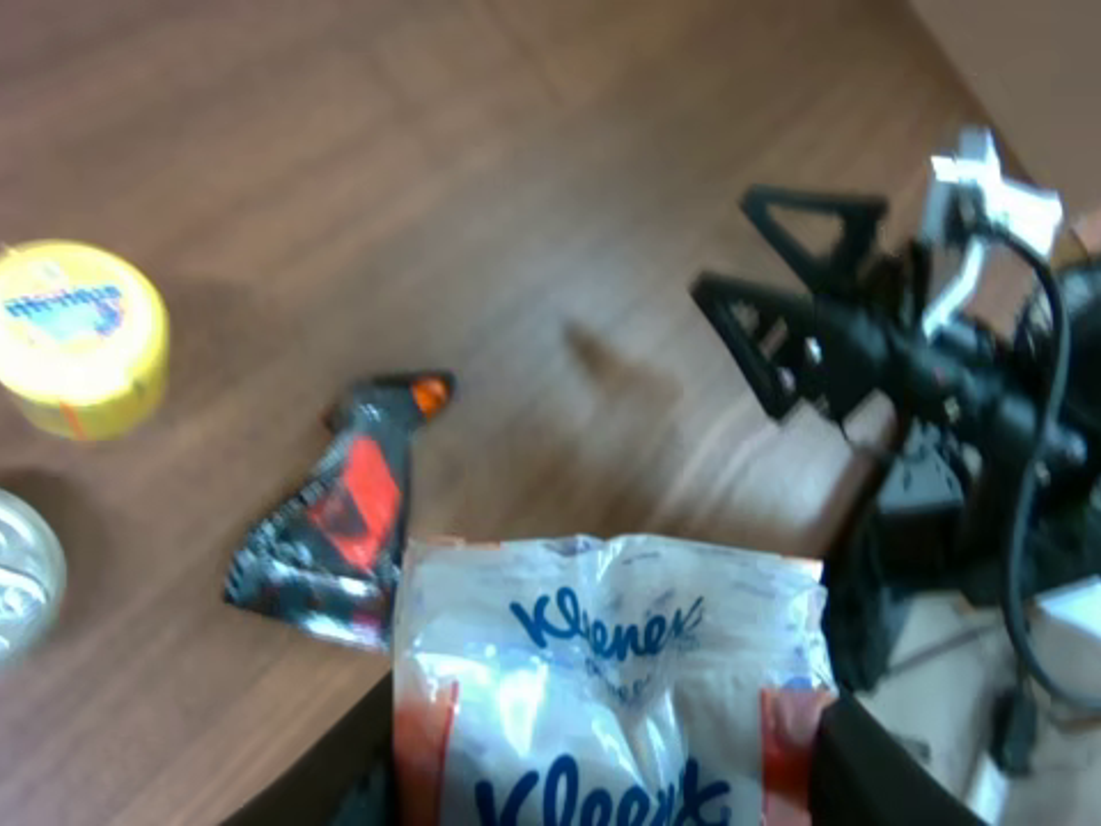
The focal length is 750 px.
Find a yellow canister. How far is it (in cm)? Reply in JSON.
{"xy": [63, 308], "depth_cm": 25.1}
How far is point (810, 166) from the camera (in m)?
0.620
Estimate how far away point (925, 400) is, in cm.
34.7
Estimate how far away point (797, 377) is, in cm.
34.4
